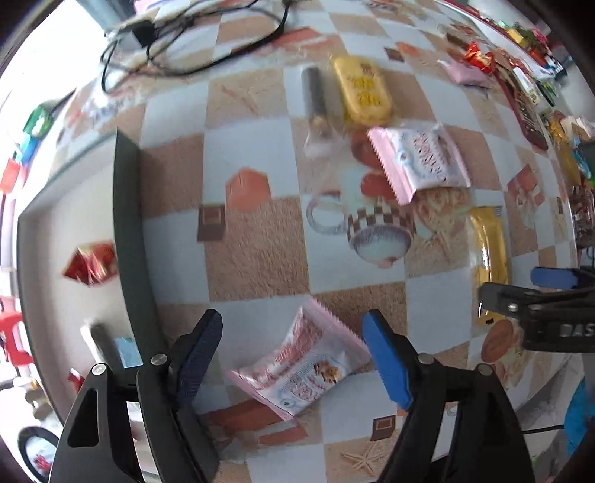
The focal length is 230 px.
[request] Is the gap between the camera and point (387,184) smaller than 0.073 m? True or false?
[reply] false
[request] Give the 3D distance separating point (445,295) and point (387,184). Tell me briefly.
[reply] 0.117 m or so.
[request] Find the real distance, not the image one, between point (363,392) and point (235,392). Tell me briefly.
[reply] Around 0.116 m.
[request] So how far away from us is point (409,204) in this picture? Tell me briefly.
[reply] Approximately 0.182 m.
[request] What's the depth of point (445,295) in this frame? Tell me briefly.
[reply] Approximately 0.179 m.
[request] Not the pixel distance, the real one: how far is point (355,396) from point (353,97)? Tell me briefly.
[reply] My estimate is 0.279 m.
